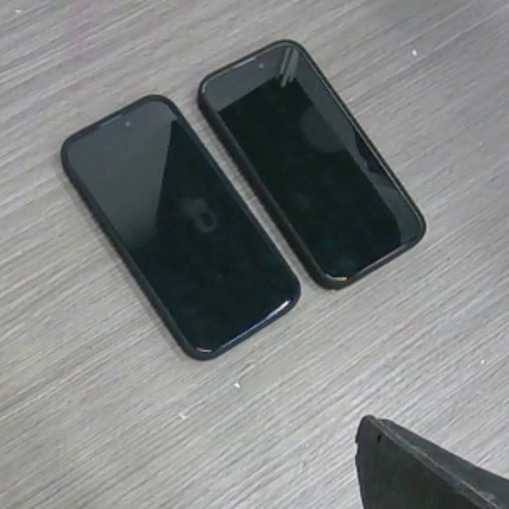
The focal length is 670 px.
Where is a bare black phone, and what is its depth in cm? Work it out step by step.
Position in the image: (306, 158)
Endpoints: (243, 59), (378, 264)
Apparent size = sqrt((378 - 243)**2 + (264 - 59)**2) = 245 px
Physical size ~ 14.7 cm
Depth = focal length * physical size / apparent size = 670 * 14.7 / 245 = 40.2 cm
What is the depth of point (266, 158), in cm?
38.4
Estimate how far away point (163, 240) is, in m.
0.365
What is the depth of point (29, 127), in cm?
38.4
